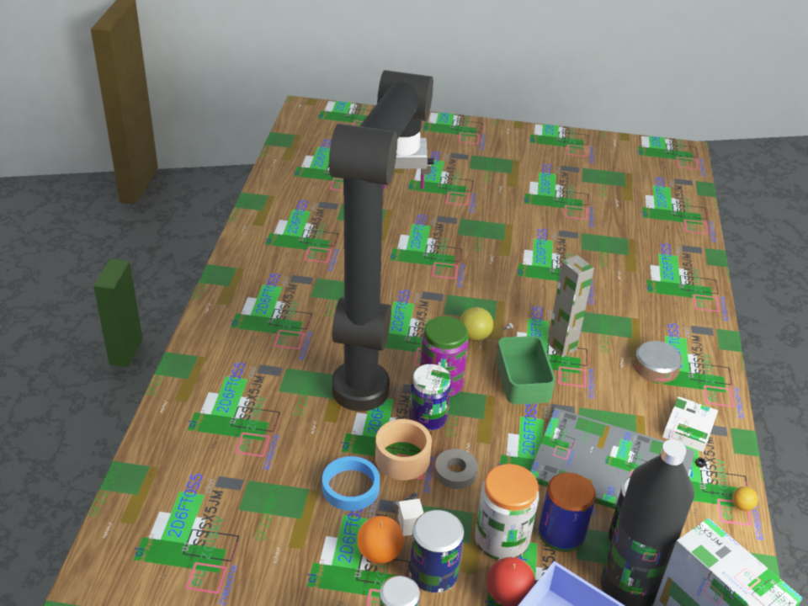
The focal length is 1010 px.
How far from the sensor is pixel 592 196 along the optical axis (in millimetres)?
2326

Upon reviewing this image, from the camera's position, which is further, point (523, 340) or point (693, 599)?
point (523, 340)

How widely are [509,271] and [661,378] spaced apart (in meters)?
0.410

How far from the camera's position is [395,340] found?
6.304 feet

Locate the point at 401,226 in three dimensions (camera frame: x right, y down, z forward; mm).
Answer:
(-6, -167, 2202)

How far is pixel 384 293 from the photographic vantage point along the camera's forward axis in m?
2.027

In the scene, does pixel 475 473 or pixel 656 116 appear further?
pixel 656 116

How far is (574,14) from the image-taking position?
12.063 feet

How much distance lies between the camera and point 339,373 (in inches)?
70.75

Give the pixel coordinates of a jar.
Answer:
[430, 396]

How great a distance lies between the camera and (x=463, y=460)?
1.677 m

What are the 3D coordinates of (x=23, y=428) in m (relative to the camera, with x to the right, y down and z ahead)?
(-1.056, 0.349, 2.791)

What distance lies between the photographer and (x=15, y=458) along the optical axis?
2710 mm

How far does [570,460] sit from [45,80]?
2588mm

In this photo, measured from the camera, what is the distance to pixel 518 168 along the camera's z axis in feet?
7.883

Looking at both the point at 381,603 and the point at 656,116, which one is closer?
the point at 381,603

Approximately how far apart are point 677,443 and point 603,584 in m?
0.303

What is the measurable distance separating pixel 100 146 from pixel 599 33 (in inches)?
74.59
